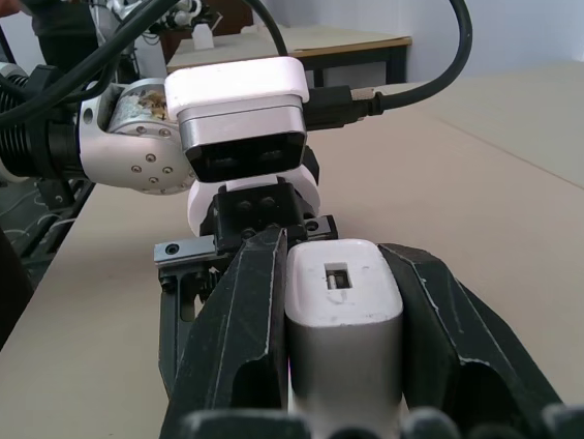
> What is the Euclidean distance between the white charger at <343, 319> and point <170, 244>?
Estimated: 12 cm.
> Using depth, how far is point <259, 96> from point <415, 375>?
roughly 9 cm
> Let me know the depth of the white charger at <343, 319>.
7 cm, roughly.
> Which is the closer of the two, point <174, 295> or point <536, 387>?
Point <536, 387> is nearer the lens.
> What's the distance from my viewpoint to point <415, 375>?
Estimated at 7 cm.
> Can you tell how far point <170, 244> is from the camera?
Around 17 cm.
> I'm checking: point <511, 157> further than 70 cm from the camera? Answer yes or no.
No
